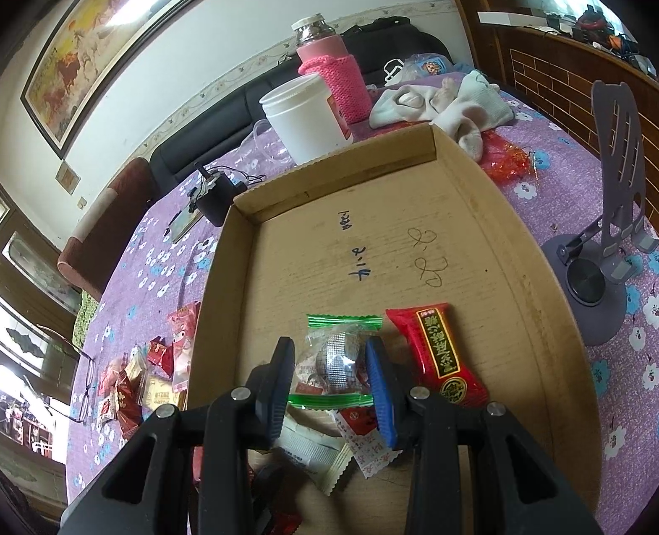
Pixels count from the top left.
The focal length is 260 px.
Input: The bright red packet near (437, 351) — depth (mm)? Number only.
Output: 109
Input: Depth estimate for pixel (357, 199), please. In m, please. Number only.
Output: 0.220
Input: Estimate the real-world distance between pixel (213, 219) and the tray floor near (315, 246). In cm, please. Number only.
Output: 19.0
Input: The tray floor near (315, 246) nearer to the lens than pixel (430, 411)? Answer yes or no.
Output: No
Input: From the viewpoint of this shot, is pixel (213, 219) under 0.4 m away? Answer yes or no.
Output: Yes
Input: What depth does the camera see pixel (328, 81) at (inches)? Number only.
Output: 11.5
